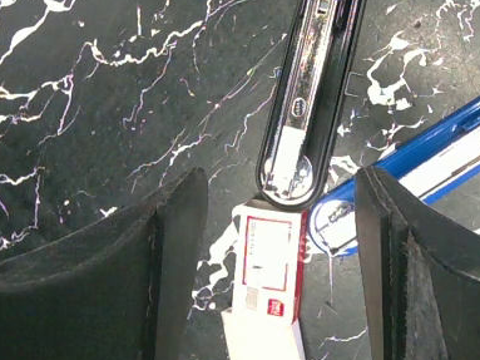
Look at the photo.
Question: What's the z-distance of the red-and-white box at column 272, row 241 from the camera?
A) 48 cm
B) 28 cm
C) 82 cm
D) 140 cm
Answer: B) 28 cm

Question: What would you say the width of the red-and-white box at column 272, row 241 is?
A) 1 cm
B) 4 cm
C) 2 cm
Answer: B) 4 cm

Question: Need to know how long the red-and-white box at column 272, row 241 is before moving on.
A) 3 cm
B) 7 cm
Answer: B) 7 cm

